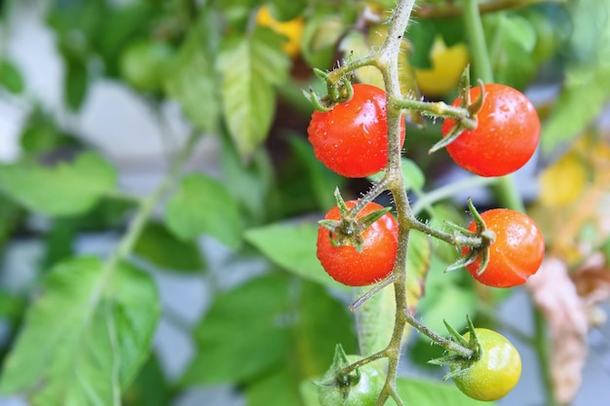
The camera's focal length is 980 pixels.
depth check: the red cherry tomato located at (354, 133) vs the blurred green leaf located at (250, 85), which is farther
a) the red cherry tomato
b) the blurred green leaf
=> b)
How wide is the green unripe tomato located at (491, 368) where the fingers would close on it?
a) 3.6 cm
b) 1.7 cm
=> b)
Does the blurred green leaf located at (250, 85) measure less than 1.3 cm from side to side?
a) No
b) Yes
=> a)
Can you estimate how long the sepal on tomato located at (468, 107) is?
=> 2.0 cm
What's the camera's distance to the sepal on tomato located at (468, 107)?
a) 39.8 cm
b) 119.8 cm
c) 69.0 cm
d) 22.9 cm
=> d)
